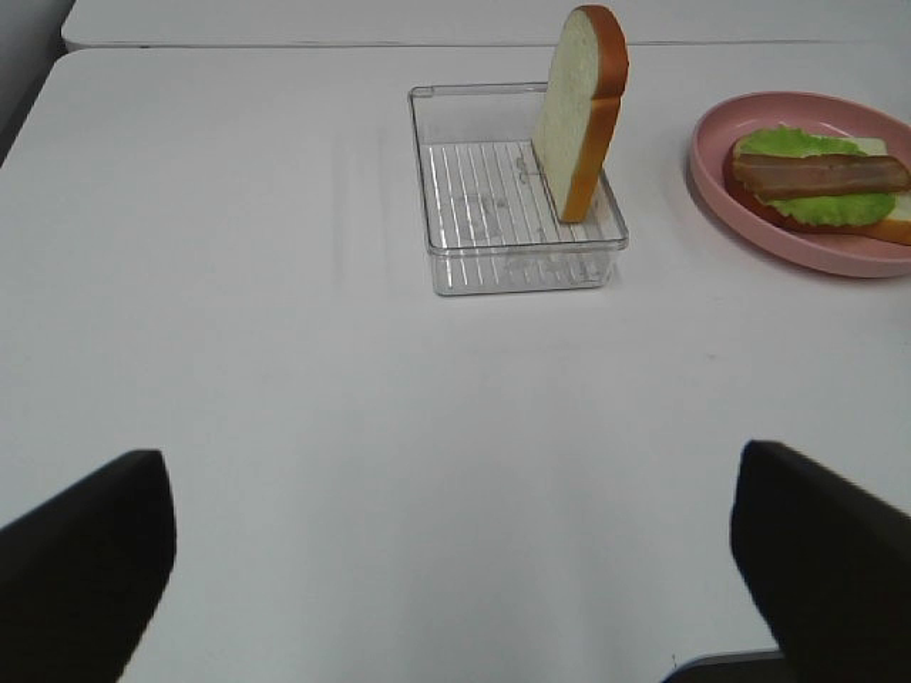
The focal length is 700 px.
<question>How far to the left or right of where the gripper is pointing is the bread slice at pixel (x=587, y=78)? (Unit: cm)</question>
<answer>9.4 to the right</answer>
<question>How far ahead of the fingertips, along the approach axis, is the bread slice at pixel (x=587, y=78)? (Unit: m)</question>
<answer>0.386</answer>
